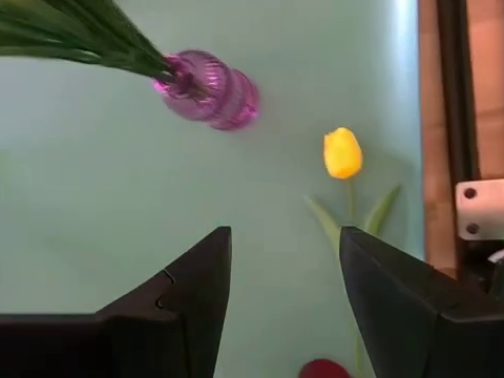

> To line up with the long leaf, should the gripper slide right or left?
right
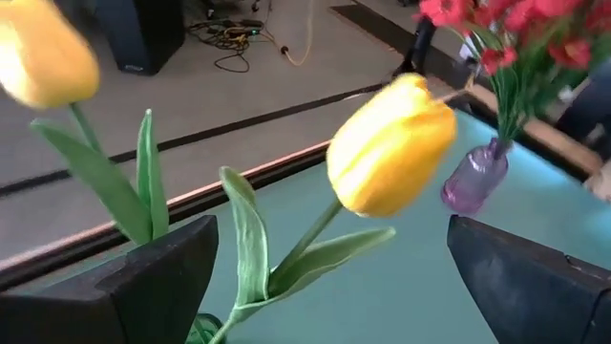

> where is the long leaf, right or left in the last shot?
left
